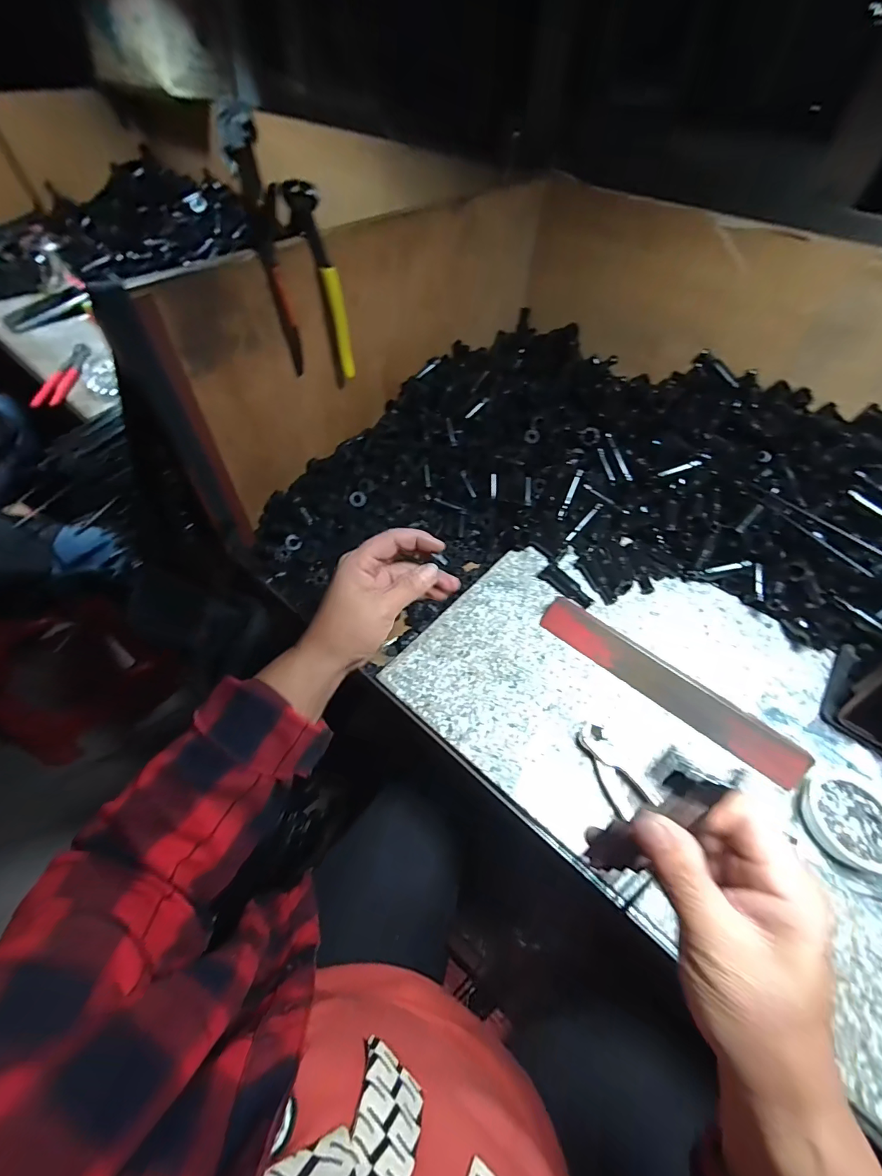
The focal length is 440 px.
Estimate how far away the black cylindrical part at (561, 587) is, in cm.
50.5
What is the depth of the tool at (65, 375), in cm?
75.8
